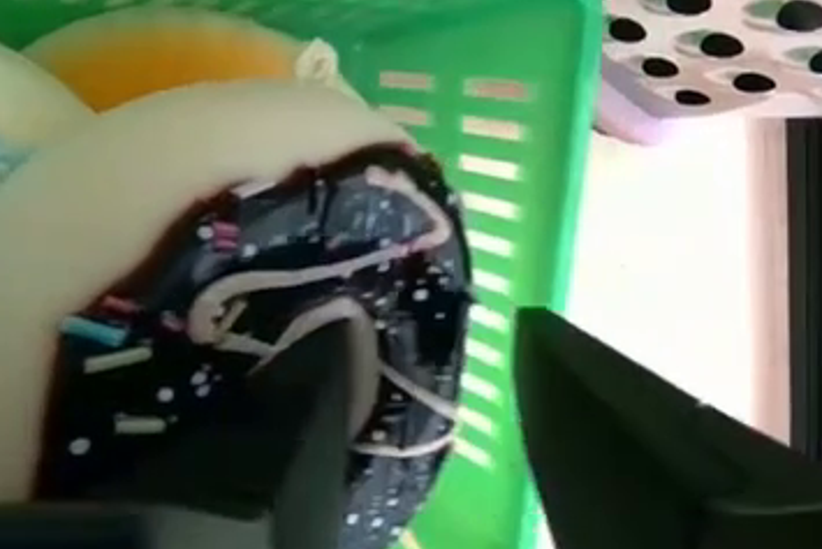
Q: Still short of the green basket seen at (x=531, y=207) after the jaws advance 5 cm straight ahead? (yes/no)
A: No.
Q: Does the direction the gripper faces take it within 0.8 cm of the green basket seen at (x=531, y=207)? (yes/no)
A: No.
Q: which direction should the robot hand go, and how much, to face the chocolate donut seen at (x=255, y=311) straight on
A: 2.4 cm to the left; 1.7 cm up.
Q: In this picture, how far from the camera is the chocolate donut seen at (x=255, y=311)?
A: 8.3 cm.
